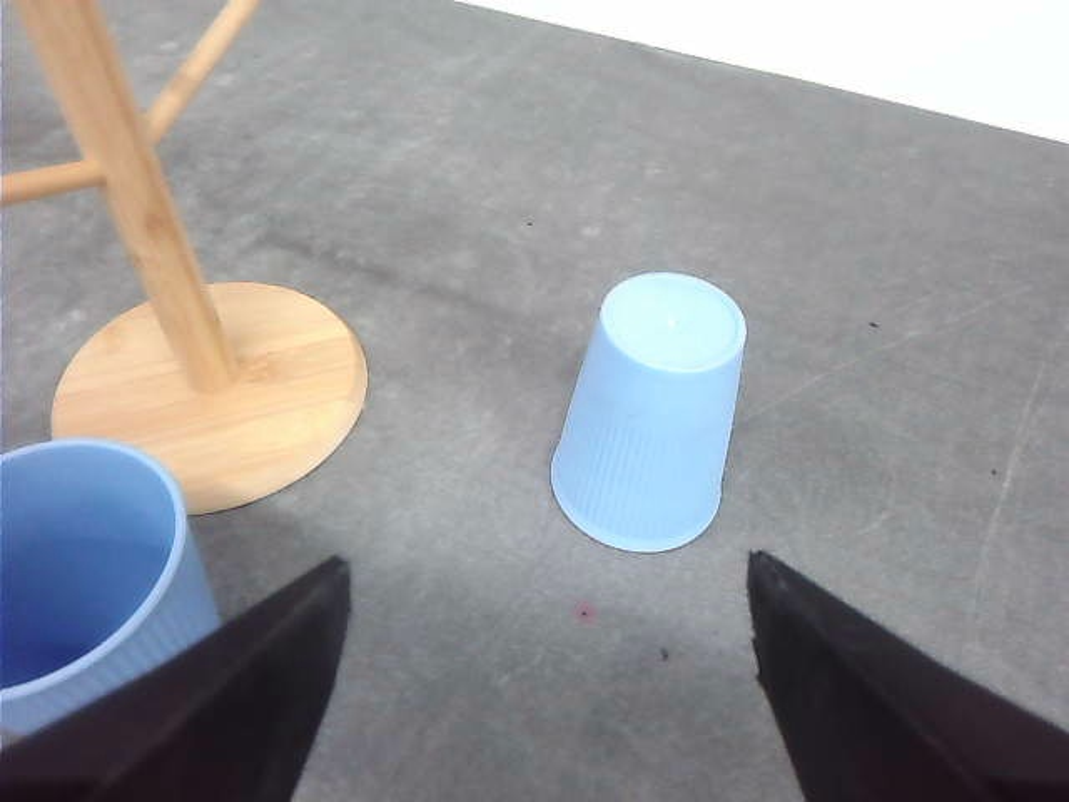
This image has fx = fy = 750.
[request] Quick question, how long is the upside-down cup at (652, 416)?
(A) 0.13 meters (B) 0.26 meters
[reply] (A)
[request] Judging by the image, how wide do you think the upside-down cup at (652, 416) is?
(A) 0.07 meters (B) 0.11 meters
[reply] (A)
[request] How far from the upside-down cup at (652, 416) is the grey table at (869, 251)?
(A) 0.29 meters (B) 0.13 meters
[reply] (A)
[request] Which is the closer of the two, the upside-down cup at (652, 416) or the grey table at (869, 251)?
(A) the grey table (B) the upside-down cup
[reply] (B)
